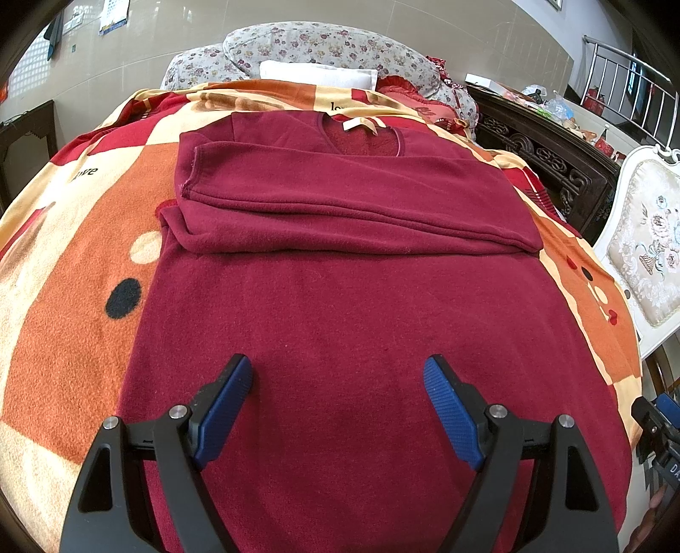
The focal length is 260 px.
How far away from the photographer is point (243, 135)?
23.5cm

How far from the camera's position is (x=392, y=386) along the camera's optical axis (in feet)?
0.389

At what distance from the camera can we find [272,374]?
0.114m

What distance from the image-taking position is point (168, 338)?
0.112 m

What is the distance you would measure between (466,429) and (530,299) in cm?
16.9

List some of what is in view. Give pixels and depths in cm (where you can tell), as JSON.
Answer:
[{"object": "checked fleece blanket", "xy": [72, 298]}, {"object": "dark red fleece sweatshirt", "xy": [340, 323], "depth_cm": 13.9}]

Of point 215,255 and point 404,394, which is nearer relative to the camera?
point 404,394

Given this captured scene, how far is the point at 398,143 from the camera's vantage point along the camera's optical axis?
288 mm

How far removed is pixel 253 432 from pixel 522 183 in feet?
2.439

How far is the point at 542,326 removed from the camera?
0.523 feet

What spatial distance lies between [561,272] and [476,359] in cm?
24.5

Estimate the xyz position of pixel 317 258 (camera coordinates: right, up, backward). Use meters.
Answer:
(-0.014, 0.018, -0.170)

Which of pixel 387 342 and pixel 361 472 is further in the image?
pixel 387 342

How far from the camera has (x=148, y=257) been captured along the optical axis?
0.152 metres

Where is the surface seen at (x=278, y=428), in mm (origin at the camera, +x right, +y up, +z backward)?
(-25, -60, -97)

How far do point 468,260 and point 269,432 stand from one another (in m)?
0.192

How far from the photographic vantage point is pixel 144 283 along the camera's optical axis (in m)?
0.138

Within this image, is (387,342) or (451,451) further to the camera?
(387,342)
